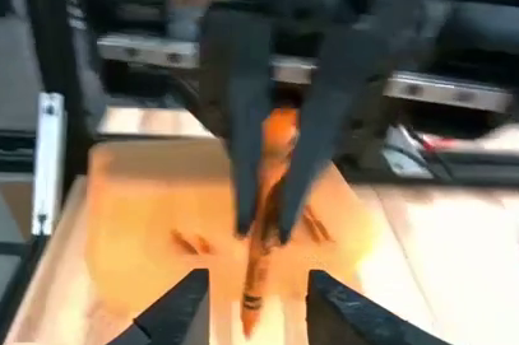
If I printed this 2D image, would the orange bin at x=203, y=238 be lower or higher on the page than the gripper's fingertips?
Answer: higher
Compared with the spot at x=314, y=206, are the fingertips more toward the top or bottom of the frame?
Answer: bottom
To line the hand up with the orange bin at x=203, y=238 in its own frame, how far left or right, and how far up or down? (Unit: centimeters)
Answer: 3.6 to the left and 11.3 down
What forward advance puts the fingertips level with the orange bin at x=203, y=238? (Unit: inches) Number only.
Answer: 12.0
